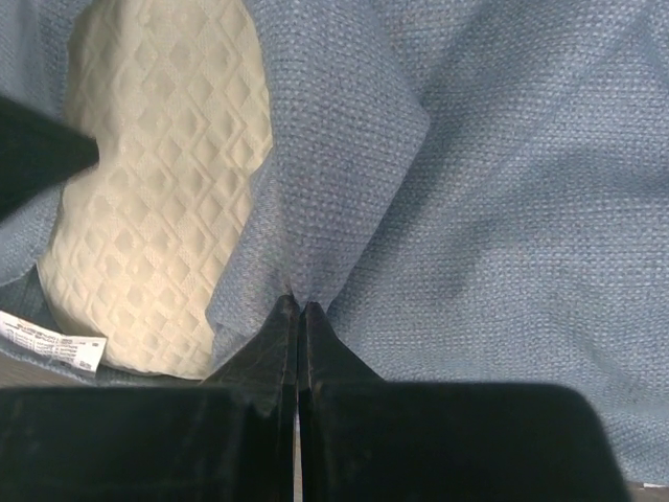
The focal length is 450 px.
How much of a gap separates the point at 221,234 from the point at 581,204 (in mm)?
147

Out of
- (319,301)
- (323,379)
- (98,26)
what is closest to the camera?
(323,379)

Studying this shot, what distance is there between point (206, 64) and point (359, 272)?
108mm

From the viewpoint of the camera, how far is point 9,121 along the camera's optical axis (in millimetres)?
130

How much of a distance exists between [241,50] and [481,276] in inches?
5.23

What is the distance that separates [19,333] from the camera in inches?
8.40

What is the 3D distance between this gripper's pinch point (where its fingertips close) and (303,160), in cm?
4.9

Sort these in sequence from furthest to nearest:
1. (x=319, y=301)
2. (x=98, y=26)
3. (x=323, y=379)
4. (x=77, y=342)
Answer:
(x=77, y=342) > (x=98, y=26) > (x=319, y=301) > (x=323, y=379)

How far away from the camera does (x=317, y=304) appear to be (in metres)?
0.14

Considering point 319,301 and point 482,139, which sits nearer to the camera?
point 319,301

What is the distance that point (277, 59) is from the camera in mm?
130

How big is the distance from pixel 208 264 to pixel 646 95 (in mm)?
187

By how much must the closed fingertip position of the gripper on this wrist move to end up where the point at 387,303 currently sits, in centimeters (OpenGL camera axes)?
(3.6, -0.4, -5.9)

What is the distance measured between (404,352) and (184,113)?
143 millimetres

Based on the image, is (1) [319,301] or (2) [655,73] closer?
(1) [319,301]

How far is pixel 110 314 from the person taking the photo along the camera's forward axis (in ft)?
0.66

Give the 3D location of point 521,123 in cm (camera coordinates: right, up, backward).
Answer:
(7.3, 5.0, -18.2)

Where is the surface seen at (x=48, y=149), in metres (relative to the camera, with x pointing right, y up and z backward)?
(-0.096, 0.034, -0.146)

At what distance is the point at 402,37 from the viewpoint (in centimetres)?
18.5

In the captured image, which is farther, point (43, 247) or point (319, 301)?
point (43, 247)

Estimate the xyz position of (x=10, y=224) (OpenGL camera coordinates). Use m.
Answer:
(-0.141, 0.012, -0.188)

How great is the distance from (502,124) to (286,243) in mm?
103

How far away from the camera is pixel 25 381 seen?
1.046ft

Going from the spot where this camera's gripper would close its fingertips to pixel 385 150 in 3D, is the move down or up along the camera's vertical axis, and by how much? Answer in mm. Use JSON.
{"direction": "up", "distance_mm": 52}

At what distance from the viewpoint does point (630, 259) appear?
7.18 inches

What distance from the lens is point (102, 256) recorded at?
192 millimetres

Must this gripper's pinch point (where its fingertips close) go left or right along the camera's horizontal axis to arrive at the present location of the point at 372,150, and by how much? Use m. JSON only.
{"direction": "right", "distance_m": 0.024}
